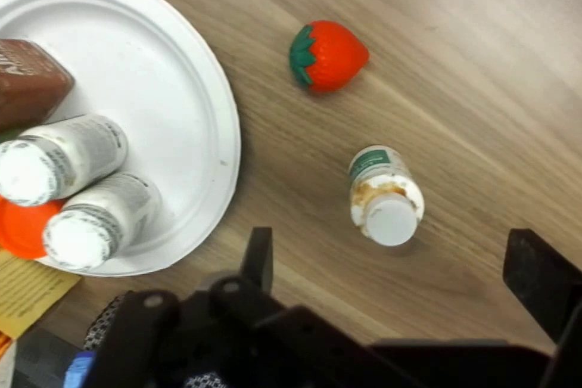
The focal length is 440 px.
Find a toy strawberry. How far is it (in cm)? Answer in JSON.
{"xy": [336, 55], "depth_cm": 25.9}
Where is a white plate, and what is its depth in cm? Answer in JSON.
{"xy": [181, 115], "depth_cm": 31.6}
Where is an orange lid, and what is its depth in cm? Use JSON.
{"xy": [24, 229], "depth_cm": 29.4}
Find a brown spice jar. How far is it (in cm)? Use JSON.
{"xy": [9, 84], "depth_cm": 25.1}
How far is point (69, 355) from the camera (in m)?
0.539
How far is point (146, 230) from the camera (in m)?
0.339
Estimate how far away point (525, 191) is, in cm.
31.9
